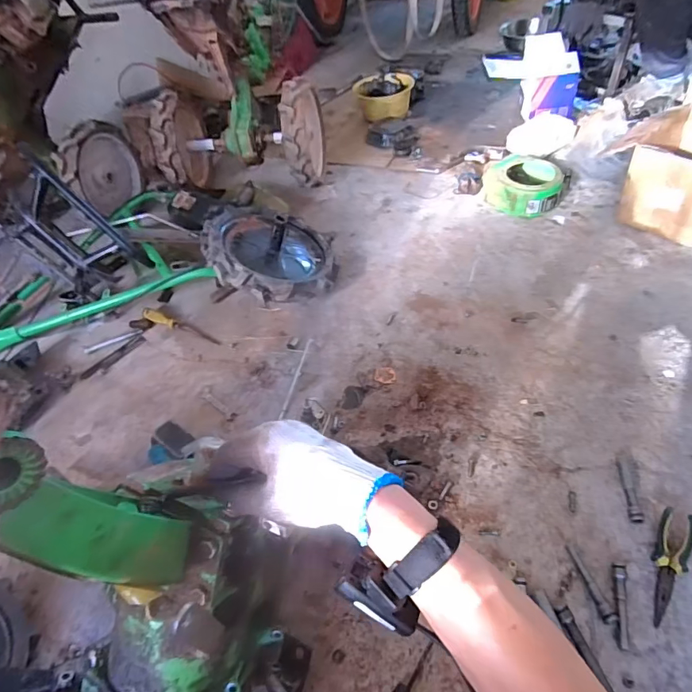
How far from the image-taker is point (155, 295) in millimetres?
1303

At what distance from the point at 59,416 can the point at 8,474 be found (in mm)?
934

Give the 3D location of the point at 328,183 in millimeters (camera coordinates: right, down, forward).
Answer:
(-51, -546, 1708)

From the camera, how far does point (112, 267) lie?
139.1 cm

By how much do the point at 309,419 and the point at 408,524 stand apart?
0.58 m

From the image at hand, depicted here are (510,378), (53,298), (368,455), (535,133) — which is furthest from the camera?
(535,133)

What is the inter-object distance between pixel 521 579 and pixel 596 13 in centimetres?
212.0

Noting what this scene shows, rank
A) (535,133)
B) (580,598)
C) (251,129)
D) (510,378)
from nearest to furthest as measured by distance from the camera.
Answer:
(580,598)
(510,378)
(251,129)
(535,133)

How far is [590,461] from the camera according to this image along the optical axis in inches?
33.75

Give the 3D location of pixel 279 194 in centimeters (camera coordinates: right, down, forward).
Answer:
(-20.9, -48.2, 163.0)

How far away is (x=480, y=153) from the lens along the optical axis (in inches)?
68.23

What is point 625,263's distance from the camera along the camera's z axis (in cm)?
124.7

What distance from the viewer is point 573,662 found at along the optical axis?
27.2 cm

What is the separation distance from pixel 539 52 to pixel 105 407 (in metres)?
1.91

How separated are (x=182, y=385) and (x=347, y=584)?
83.0cm

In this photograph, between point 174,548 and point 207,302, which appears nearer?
point 174,548

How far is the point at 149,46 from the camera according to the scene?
1975mm

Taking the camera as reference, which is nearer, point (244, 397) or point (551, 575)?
point (551, 575)

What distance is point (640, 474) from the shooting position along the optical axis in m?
0.82

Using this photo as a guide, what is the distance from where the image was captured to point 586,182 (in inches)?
62.81

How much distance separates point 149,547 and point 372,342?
823 mm

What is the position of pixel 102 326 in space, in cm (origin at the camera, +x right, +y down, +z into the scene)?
(-61.9, -3.5, 125.0)

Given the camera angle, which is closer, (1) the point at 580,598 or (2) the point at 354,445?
(1) the point at 580,598
